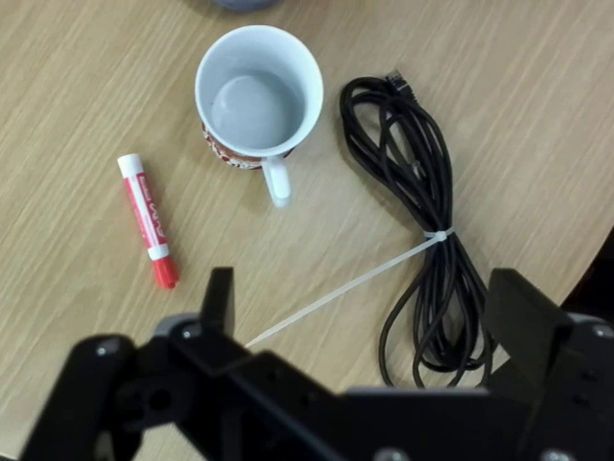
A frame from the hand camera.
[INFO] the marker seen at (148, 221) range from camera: 0.395 m
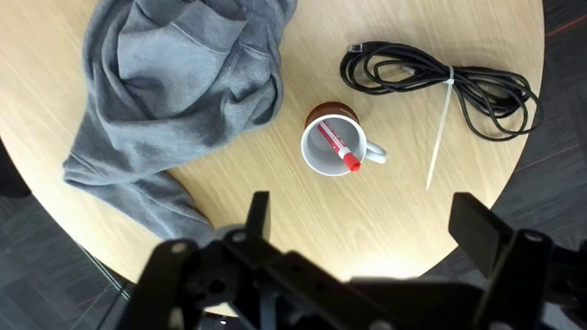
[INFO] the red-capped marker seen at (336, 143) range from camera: 0.495 m
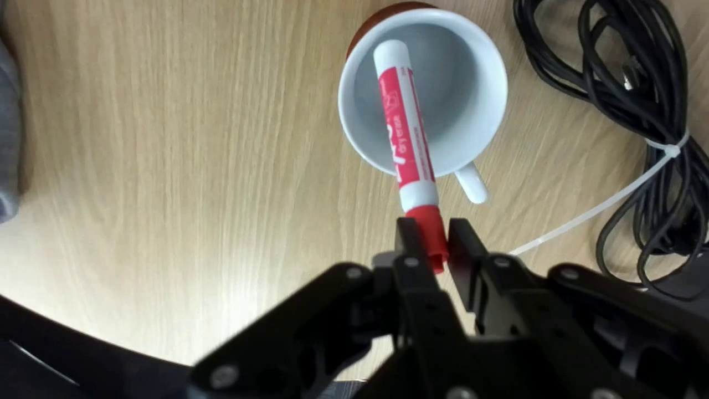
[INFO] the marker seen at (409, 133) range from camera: 0.187 m
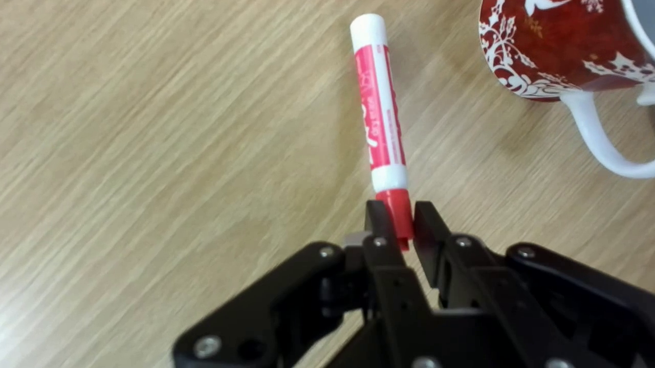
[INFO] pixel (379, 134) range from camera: 0.182 m
